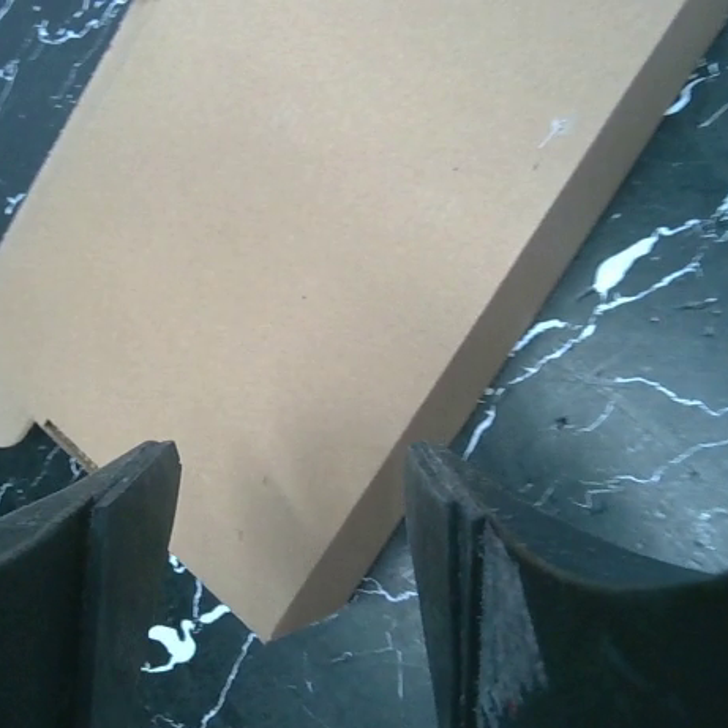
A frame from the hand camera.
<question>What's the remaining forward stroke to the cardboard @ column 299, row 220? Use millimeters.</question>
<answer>91</answer>
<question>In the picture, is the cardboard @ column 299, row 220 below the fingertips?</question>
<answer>no</answer>
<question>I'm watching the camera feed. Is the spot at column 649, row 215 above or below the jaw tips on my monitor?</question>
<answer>above</answer>
